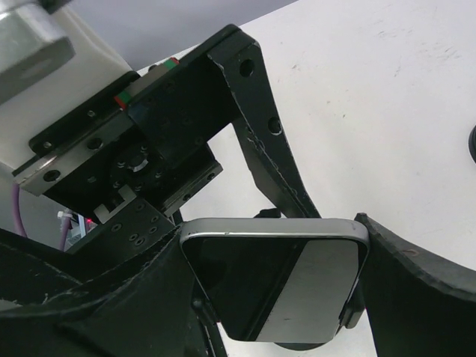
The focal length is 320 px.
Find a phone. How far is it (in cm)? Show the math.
Pixel: (276, 266)
Opposite edges: (197, 281), (356, 281)
Apparent size = 356 - 197 = 159 px
Physical size: about 6.5 cm
Distance = focal length * physical size / apparent size = 320 * 6.5 / 159 = 13.1 cm
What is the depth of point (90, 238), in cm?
15.2
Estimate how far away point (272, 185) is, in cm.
18.2
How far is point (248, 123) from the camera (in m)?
0.149
